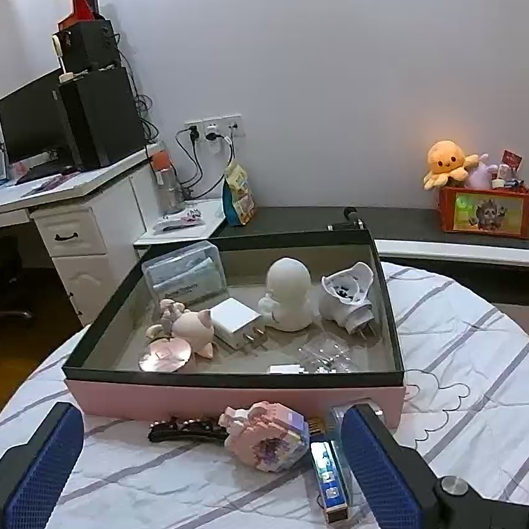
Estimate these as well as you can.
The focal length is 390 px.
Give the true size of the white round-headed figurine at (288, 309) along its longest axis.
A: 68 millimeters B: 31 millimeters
A: 68 millimeters
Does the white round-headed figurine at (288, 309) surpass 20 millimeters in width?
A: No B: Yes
B: Yes
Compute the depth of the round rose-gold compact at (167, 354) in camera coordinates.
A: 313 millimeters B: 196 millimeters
A: 313 millimeters
